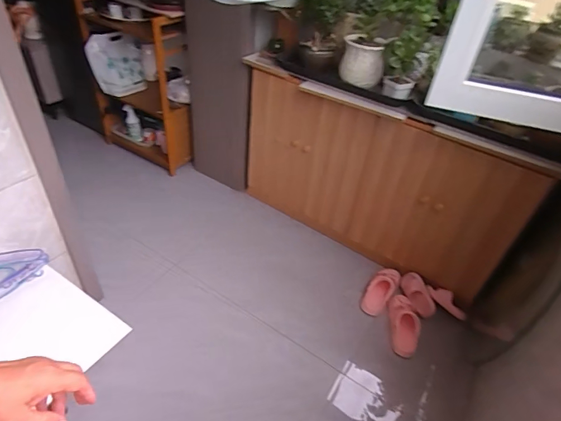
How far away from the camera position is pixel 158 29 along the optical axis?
1546 millimetres

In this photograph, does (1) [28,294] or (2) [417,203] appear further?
(2) [417,203]

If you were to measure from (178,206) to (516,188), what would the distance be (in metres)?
1.446

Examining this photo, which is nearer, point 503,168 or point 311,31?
point 503,168

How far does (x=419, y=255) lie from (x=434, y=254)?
2.61 inches

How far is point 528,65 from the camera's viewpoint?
4.363ft

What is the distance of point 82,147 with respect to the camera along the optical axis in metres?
2.035

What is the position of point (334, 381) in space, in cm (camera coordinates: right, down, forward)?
(18.3, 58.4, 128.7)

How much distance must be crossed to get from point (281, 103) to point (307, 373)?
3.403 ft

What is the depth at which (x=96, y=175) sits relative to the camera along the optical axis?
75.42 inches

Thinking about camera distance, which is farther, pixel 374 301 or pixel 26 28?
pixel 26 28

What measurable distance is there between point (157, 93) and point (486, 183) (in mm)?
1533

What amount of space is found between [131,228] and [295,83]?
997 millimetres

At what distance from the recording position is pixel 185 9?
155.7 centimetres

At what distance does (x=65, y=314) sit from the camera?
102.2 centimetres

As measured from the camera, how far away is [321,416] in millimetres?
1204

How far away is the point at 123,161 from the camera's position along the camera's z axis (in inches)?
80.39

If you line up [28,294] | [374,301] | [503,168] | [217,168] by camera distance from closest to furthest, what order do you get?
[28,294], [503,168], [374,301], [217,168]

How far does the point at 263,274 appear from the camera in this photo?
1.658 m

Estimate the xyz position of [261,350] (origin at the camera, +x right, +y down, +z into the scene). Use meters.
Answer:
(-0.071, 0.524, 1.408)

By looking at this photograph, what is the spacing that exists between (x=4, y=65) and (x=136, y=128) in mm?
1132

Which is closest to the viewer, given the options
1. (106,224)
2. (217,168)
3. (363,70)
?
(363,70)

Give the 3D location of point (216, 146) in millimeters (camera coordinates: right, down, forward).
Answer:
(-337, -335, 1976)
